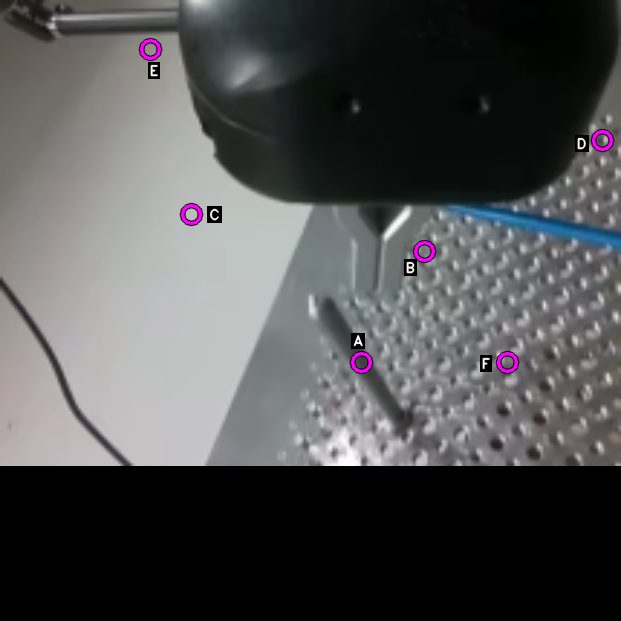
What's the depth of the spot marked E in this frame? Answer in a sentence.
From where the picture was taken, the spot marked E is about 217.0cm away.

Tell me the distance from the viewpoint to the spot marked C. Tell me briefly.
The depth at the spot marked C is 164.4cm.

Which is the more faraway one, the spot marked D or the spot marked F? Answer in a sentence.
Between the spot marked F and the spot marked D, the one that lies farther from the camera is the spot marked D.

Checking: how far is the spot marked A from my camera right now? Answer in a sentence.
In this image, the depth of the spot marked A is roughly 27.6cm.

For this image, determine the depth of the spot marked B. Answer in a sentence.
The picture puts the spot marked B at a depth of 41.3cm.

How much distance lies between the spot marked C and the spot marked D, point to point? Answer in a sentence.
The direct distance between the spot marked C and the spot marked D works out to 133.7cm.

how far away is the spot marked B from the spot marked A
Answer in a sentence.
The segment joining the spot marked A and the spot marked B has a length of 15.6cm.

